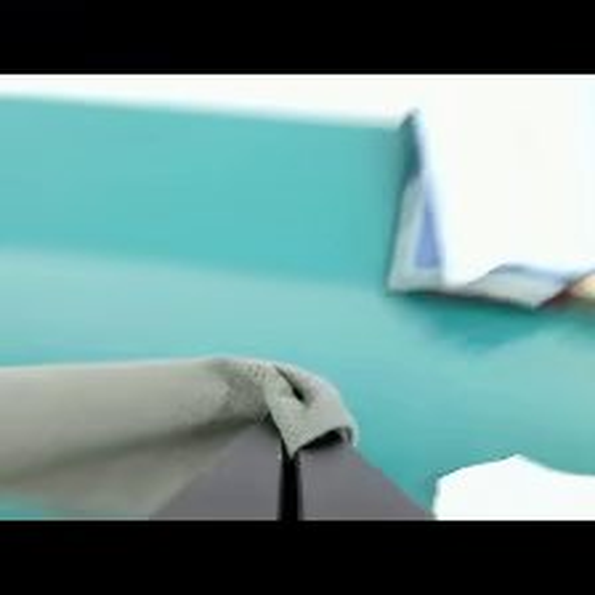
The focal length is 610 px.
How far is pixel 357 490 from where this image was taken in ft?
0.382

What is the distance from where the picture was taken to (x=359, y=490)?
116 mm

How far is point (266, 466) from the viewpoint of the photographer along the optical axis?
127 millimetres

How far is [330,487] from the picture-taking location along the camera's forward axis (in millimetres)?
120

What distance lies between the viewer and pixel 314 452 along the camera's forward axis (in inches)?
5.40

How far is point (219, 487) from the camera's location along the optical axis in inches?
4.62
